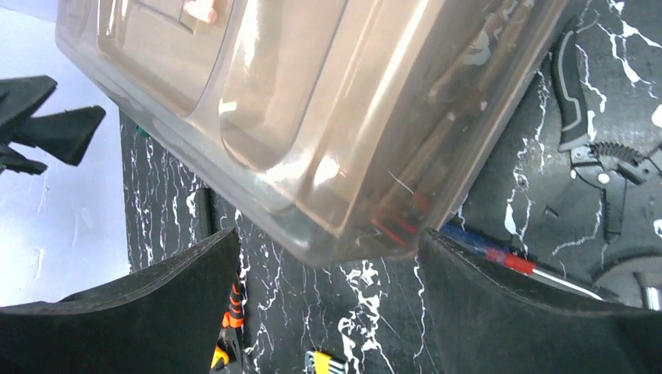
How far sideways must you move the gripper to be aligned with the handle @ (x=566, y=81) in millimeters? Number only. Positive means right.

+196

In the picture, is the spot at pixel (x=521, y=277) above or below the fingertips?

below

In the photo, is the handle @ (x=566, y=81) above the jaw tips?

yes

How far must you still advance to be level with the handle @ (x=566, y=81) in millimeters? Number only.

151

